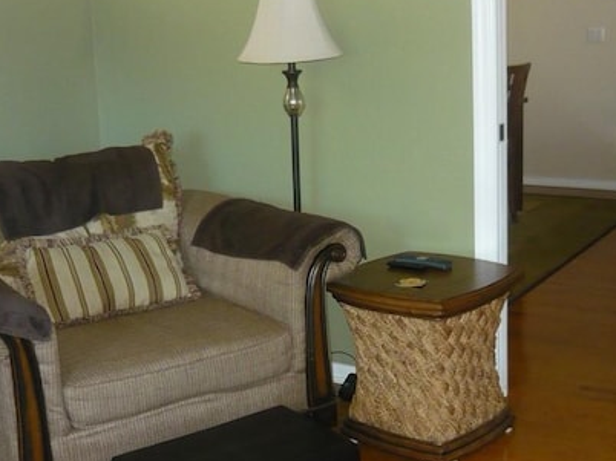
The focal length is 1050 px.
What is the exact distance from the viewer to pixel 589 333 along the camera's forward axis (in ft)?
14.0

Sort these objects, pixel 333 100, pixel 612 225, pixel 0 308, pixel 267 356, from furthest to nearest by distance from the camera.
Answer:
pixel 612 225 → pixel 333 100 → pixel 267 356 → pixel 0 308

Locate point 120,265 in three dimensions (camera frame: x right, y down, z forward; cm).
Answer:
(-57, 11, 325)

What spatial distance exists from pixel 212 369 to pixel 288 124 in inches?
45.8

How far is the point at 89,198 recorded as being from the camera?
3345mm

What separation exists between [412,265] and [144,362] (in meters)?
0.89

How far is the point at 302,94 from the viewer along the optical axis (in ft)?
12.0

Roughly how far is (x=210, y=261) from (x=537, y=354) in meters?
1.41

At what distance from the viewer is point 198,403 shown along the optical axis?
2930 millimetres

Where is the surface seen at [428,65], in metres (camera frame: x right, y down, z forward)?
(0.39, -0.54, 3.42)

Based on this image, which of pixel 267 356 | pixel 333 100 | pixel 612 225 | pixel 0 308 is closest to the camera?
pixel 0 308

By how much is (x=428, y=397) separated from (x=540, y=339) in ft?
4.24

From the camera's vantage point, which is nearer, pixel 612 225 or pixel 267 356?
pixel 267 356

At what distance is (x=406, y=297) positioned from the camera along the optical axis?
2.94 metres

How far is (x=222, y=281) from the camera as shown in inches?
132

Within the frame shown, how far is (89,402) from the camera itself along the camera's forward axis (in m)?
2.74

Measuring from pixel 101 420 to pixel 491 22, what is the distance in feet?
5.49

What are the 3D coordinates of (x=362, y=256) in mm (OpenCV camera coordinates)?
(165, 79, 3188)

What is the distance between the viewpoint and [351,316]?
318 cm

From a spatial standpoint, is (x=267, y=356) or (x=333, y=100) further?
(x=333, y=100)

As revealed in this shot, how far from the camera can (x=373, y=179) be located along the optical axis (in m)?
3.62

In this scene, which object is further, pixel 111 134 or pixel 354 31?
pixel 111 134

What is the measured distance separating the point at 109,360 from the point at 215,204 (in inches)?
33.1
